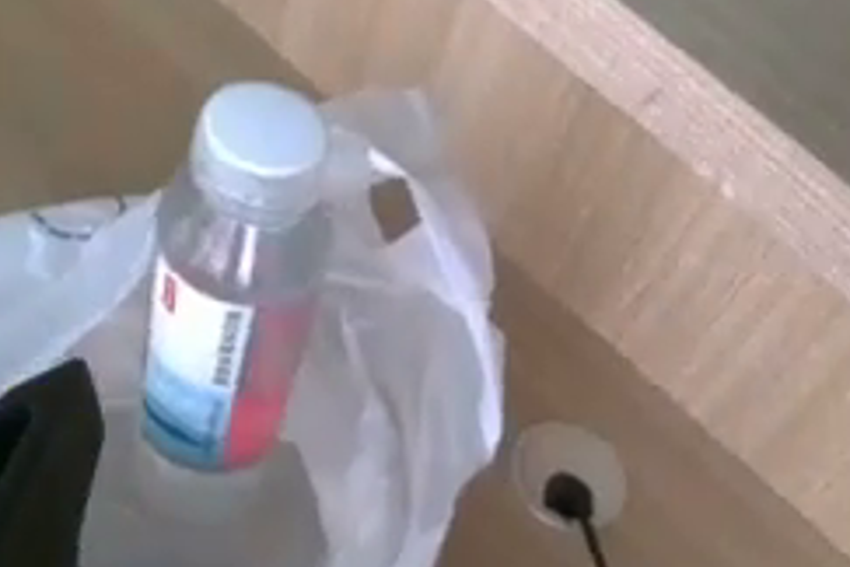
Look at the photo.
estimated width of the bottle seen at column 239, row 222 (metres): 0.052
the bottle seen at column 239, row 222 distance from viewpoint (metres): 0.347
